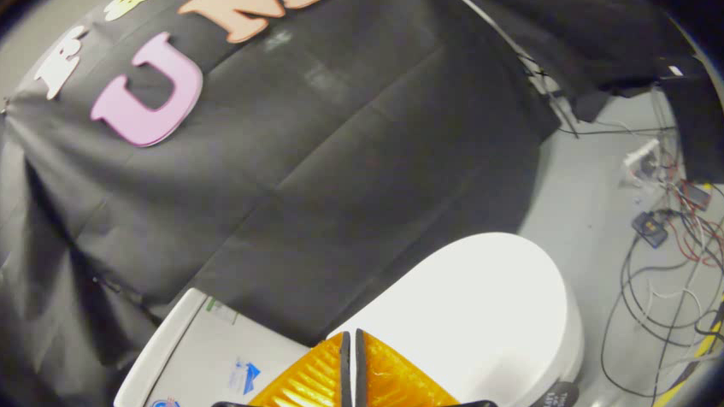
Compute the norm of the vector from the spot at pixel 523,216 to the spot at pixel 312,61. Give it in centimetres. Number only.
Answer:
81.4
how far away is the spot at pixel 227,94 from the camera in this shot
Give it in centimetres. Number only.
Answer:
56.6
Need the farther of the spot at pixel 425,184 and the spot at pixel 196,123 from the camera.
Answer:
spot at pixel 425,184
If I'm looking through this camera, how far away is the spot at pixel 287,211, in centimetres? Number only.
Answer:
63.0
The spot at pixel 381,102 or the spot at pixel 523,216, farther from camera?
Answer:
spot at pixel 523,216
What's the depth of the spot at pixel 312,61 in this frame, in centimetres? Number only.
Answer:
60.1
